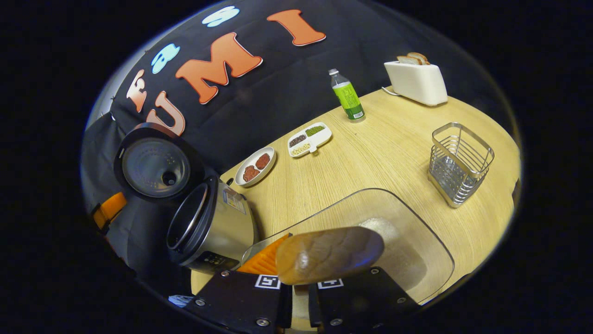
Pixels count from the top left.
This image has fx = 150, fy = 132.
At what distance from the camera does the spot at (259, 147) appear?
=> 29.7 inches.
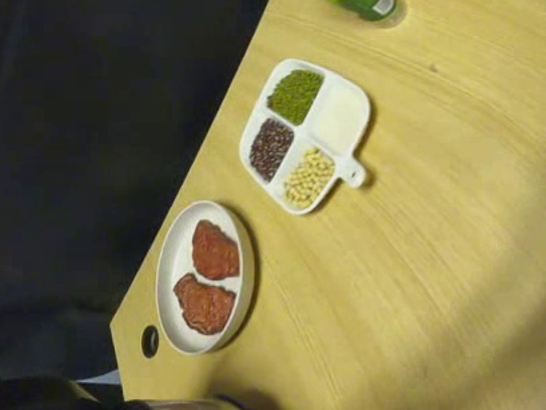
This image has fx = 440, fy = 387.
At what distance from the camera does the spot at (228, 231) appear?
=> 21.0 inches.
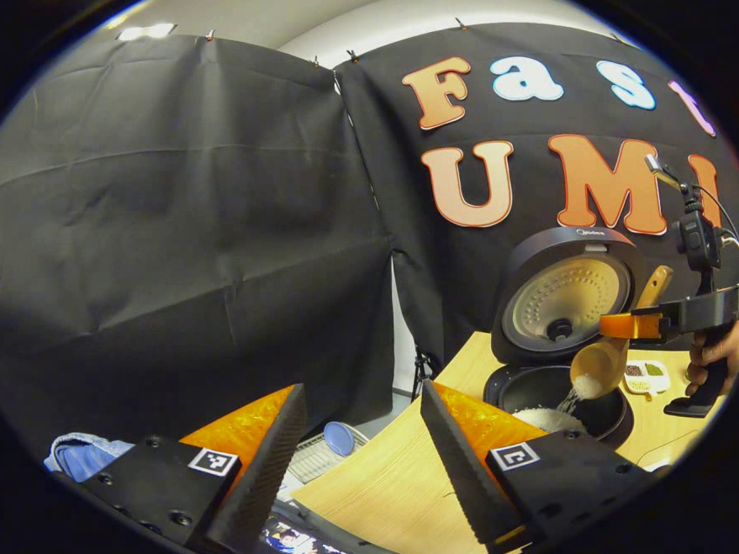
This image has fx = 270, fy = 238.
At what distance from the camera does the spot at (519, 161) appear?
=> 25.7 inches.
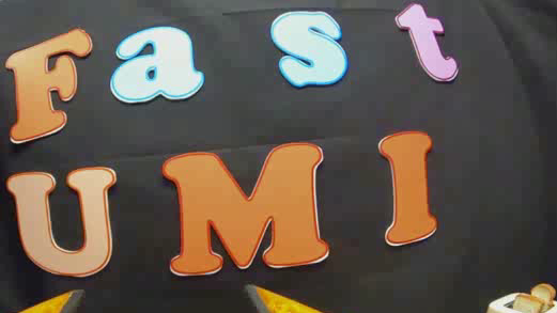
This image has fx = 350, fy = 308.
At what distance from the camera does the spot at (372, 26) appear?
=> 33.4 inches.
